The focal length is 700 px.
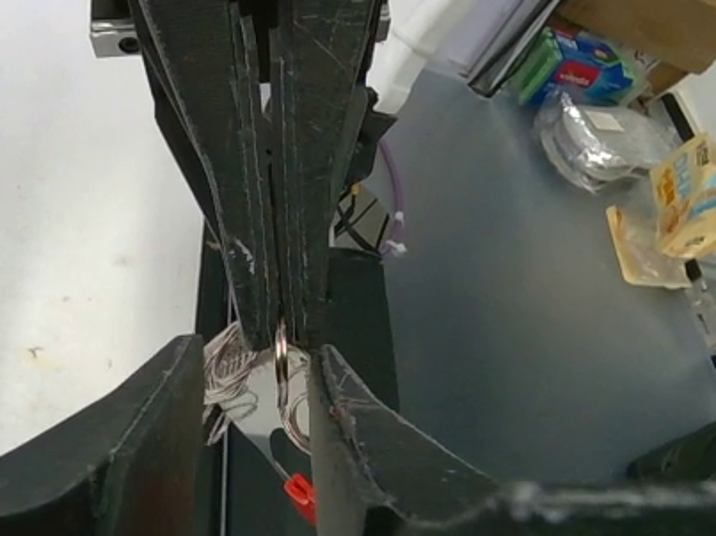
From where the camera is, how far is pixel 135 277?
0.51 meters

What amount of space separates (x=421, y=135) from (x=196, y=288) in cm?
33.9

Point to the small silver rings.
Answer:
(281, 357)

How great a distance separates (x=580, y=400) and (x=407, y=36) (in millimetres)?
358

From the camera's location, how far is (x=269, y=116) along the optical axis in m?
0.15

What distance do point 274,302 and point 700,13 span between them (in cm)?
92.7

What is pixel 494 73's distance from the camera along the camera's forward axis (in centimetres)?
83.5

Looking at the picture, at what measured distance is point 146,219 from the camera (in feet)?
1.77

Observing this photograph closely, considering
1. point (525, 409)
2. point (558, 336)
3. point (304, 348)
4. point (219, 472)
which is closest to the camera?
point (304, 348)

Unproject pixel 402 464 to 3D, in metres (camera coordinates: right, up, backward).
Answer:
(0.005, -0.024, -0.085)

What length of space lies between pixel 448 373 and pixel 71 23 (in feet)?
1.52

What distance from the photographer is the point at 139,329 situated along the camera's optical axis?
0.48 meters

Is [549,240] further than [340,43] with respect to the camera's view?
Yes

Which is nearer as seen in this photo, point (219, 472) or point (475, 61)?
point (219, 472)

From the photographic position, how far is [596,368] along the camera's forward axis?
0.67 meters

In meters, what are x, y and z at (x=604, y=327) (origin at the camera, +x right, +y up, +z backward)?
(0.238, -0.058, -0.709)

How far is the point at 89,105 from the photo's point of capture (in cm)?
57.7

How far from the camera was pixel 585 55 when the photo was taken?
0.85 m
